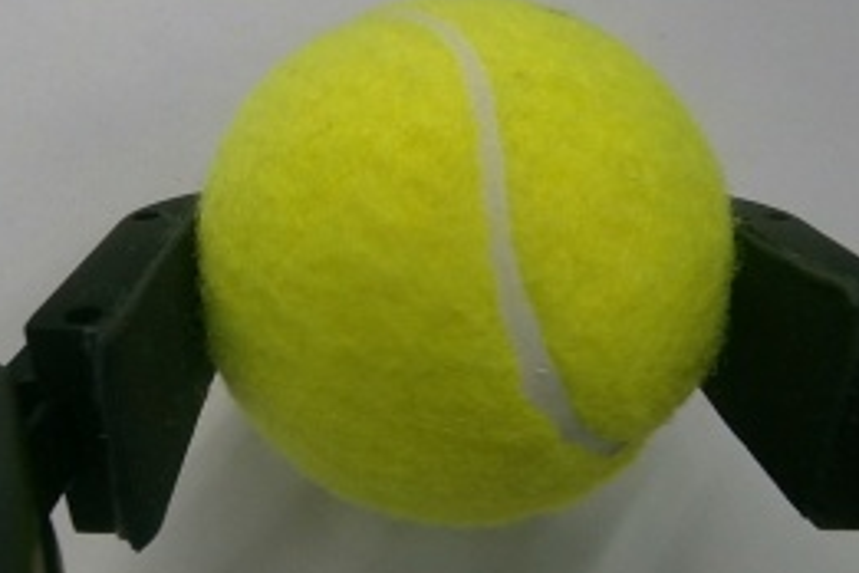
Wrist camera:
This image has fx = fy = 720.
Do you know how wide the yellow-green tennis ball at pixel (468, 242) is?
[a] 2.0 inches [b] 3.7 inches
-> [a] 2.0 inches
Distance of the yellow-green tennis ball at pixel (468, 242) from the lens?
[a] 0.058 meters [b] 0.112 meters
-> [a] 0.058 meters
